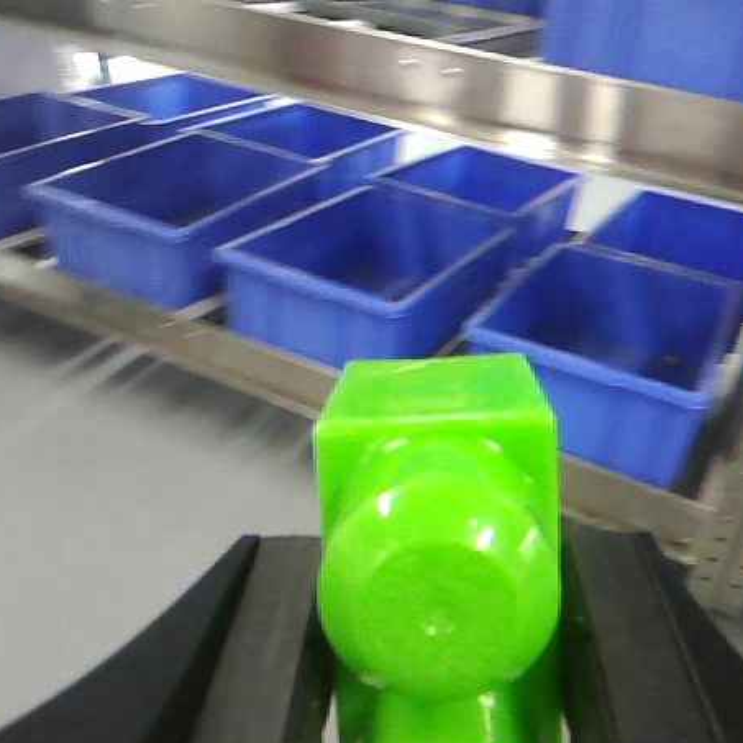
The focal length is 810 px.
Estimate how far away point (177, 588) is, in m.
1.397
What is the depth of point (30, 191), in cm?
146.6
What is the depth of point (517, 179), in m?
1.928
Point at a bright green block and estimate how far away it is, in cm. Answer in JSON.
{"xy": [437, 494], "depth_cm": 9.9}
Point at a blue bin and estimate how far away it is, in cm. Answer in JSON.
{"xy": [366, 264], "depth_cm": 170.2}
